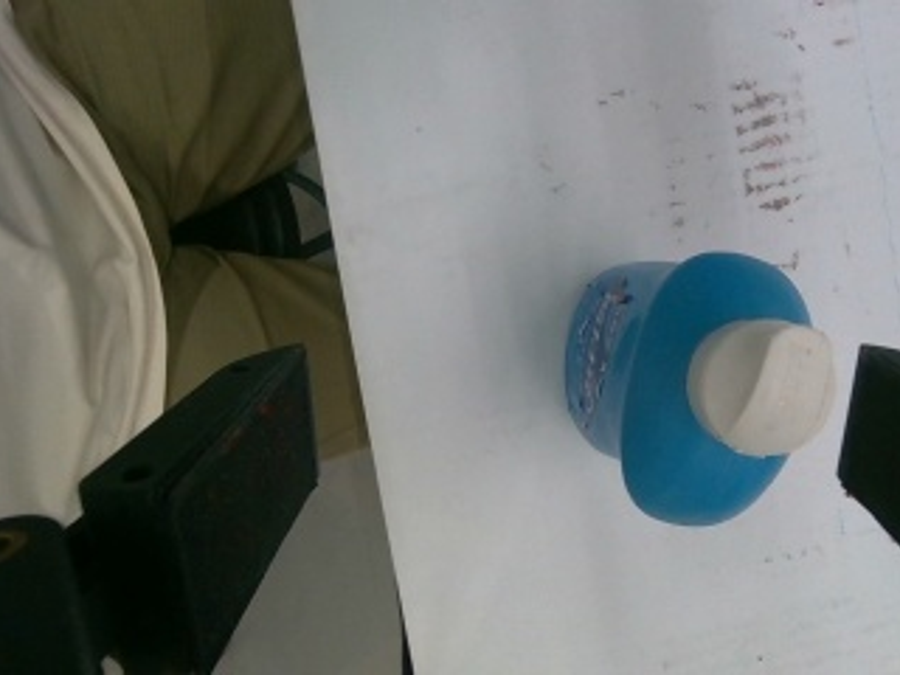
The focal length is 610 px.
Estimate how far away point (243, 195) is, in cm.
50.7
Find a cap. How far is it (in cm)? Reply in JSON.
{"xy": [763, 364], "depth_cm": 13.5}
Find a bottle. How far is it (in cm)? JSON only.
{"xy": [701, 369], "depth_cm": 14.8}
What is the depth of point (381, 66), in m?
0.32
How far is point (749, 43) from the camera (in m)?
0.33
